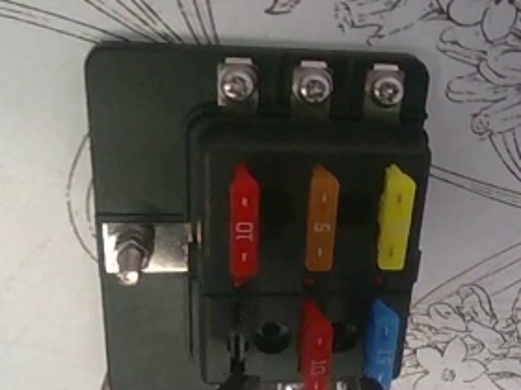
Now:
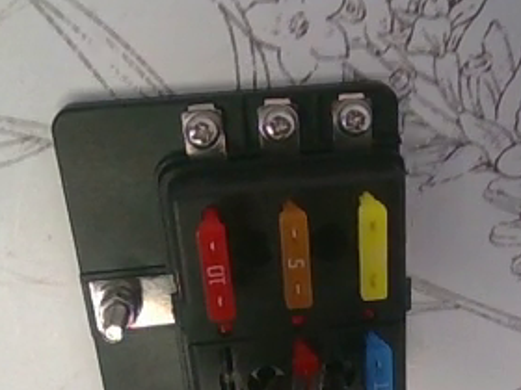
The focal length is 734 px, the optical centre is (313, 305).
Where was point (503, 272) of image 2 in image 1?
[463, 131]
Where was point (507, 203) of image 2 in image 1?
[462, 54]
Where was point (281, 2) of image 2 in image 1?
out of view
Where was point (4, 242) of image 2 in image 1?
out of view
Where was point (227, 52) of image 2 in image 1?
out of view
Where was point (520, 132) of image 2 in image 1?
out of view
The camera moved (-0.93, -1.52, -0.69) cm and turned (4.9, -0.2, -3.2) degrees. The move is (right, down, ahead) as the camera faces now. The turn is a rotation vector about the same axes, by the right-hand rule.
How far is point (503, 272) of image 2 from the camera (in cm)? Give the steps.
Same point in image 1: (463, 131)
Lens distortion: small
With the camera's turn undone = (463, 131) rotated by (-4.9, 0.2, 3.2) degrees = (471, 205)
Shift in y = 205 - 272 = -67 px
Pixels from centre = 205 - 305 = -100 px
Depth = (focal length * move down - pixels from centre * move ahead) / shift = (734 * (-1.52) - (-100) * (-0.69)) / (-67) = (-1115.68 - 69) / (-67) = -1184.68 / (-67) = 17.7 cm
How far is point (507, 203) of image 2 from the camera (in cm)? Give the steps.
Same point in image 1: (462, 54)
Lens distortion: small
With the camera's turn undone = (462, 54) rotated by (-4.9, 0.2, 3.2) degrees = (473, 131)
Shift in y = 131 - 203 = -72 px
Pixels from centre = 131 - 305 = -174 px
Depth = (focal length * move down - pixels from centre * move ahead) / shift = (734 * (-1.52) - (-174) * (-0.69)) / (-72) = (-1115.68 - 120.06) / (-72) = -1235.74 / (-72) = 17.2 cm
